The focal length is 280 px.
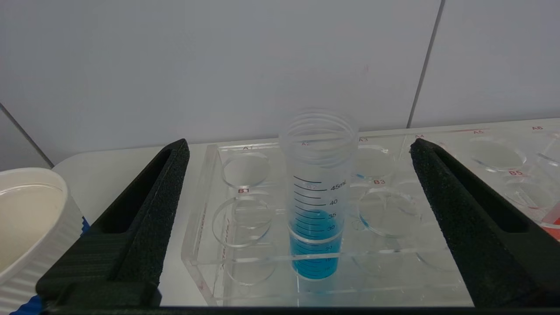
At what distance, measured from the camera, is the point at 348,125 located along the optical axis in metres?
0.290

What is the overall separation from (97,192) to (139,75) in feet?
0.395

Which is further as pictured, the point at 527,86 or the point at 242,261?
the point at 527,86

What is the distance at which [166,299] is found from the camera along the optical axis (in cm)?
19.9

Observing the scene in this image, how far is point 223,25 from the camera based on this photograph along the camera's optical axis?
225 mm

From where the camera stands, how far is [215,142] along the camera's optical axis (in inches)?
12.25

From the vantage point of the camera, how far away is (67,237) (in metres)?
0.133

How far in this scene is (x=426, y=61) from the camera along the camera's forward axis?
25.1 cm

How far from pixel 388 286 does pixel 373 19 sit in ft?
0.651

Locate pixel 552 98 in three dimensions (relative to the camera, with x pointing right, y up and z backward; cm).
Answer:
(27.9, 5.8, -28.4)

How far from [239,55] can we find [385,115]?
156mm

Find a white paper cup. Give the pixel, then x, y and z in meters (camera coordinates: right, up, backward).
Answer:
[26, 218], at (-0.138, -0.035, -0.153)

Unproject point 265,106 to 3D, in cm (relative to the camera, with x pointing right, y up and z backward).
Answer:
(-1.1, 4.8, -28.0)

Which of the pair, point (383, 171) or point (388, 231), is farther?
point (383, 171)

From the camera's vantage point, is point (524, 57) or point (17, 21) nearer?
point (17, 21)

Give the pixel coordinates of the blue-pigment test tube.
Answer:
[316,197]

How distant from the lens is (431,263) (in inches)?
7.25

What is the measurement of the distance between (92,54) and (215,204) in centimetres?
16.6

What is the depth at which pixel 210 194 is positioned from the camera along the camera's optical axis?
9.83 inches
